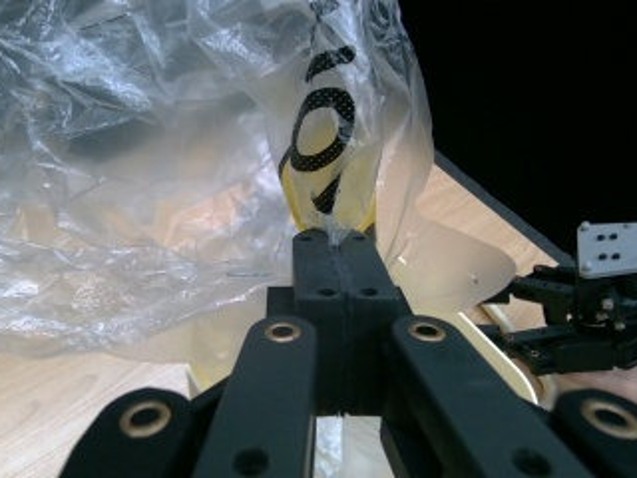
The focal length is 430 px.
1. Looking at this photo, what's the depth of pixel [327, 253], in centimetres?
about 10.5 cm
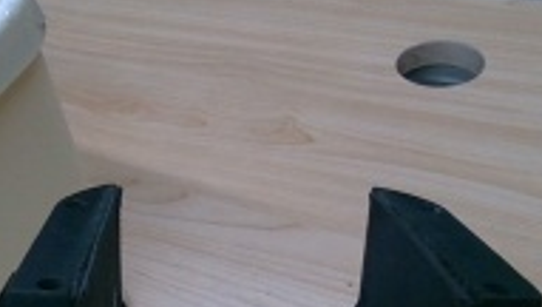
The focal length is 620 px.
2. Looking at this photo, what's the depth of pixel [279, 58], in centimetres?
about 42.0 cm
